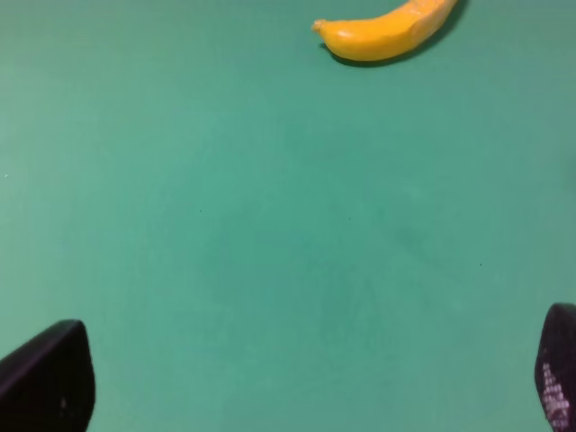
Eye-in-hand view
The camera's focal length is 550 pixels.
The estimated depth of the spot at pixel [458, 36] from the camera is 52 cm.
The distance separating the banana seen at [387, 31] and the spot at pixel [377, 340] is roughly 27 cm.
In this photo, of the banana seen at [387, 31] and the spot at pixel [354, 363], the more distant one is the banana seen at [387, 31].
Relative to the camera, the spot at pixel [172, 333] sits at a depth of 37 cm.
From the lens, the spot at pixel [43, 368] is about 9 cm away.
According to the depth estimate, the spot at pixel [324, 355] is 36 cm from the camera.
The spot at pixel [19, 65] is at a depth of 52 cm.
